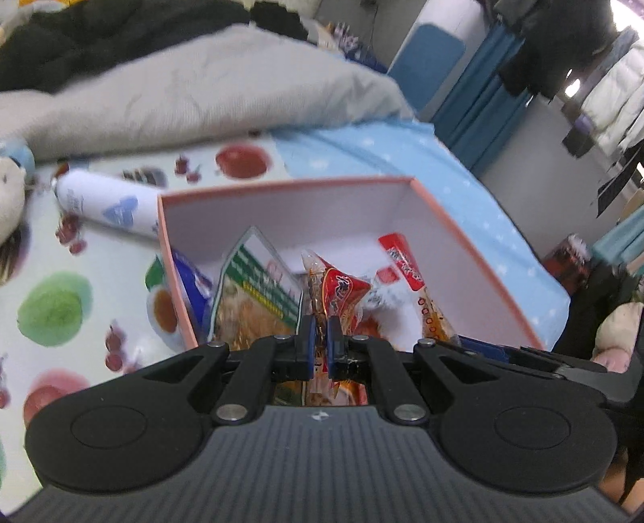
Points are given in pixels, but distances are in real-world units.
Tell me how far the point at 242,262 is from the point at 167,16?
0.642 metres

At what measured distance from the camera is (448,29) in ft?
4.760

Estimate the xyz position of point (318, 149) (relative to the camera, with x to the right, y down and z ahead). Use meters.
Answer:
(-0.005, -0.204, 0.574)

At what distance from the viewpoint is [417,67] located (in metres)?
1.464

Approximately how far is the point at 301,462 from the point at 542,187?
7.763 ft

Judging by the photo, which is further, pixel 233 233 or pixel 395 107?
pixel 395 107

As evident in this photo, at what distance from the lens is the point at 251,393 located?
0.218 feet

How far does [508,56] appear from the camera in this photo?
1.520 meters

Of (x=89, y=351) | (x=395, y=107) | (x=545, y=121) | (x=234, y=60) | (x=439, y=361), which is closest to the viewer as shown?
(x=439, y=361)

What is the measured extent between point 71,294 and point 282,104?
0.453 m

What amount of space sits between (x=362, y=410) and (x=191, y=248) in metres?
0.287

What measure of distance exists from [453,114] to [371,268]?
223.0 centimetres

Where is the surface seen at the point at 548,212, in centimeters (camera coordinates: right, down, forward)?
(163.9, -28.7, 171.2)

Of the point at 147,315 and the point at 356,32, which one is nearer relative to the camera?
the point at 147,315

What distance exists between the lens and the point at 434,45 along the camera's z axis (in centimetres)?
133.0

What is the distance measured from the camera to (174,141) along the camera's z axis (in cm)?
41.8

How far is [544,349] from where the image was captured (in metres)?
0.271

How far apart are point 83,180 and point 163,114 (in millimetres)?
176

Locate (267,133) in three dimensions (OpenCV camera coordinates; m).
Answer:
(-0.104, -0.228, 0.542)

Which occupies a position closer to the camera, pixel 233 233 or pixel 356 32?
pixel 233 233

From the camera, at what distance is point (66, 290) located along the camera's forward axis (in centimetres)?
24.5

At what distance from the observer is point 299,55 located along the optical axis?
0.630 m

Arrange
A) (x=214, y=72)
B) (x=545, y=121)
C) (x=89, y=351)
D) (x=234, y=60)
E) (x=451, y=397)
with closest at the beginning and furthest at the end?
1. (x=451, y=397)
2. (x=89, y=351)
3. (x=214, y=72)
4. (x=234, y=60)
5. (x=545, y=121)
